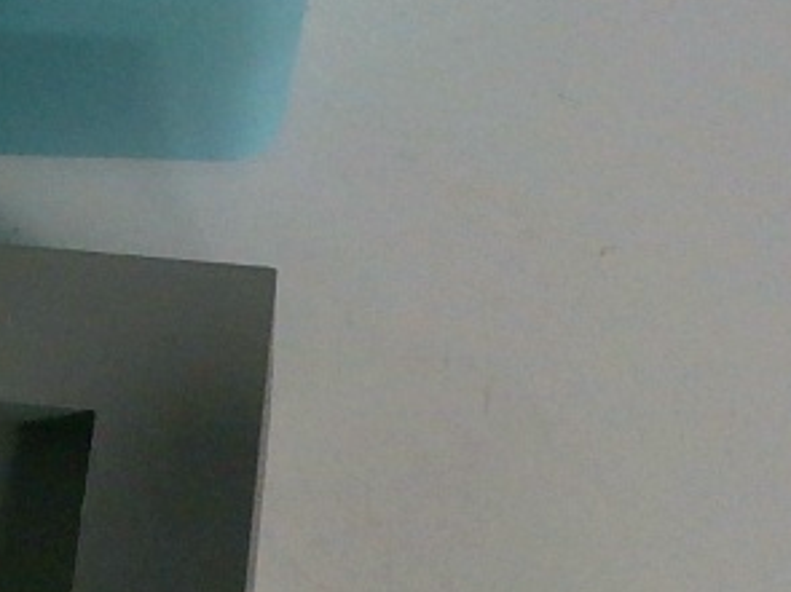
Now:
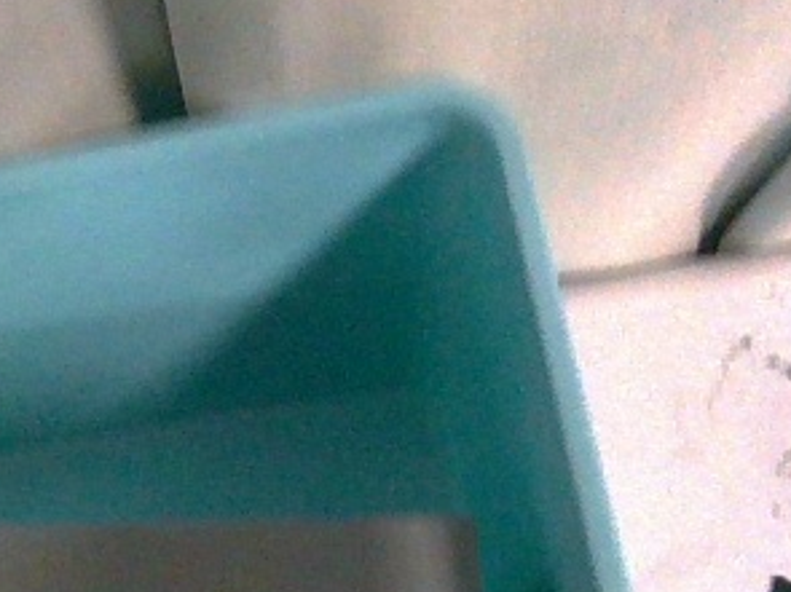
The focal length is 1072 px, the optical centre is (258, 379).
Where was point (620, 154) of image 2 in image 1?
out of view
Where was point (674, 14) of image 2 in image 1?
out of view
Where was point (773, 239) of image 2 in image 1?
out of view
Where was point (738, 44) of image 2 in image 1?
out of view
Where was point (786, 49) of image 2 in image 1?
out of view
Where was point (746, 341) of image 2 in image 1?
out of view
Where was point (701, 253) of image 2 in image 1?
out of view
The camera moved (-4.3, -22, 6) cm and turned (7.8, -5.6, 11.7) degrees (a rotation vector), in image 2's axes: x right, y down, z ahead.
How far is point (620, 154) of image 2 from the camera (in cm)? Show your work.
Match in image 1: out of view, so can't triangulate
Estimated depth ≈ 19.6 cm
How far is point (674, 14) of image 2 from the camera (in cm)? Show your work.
Match in image 1: out of view, so can't triangulate
Estimated depth ≈ 15.8 cm
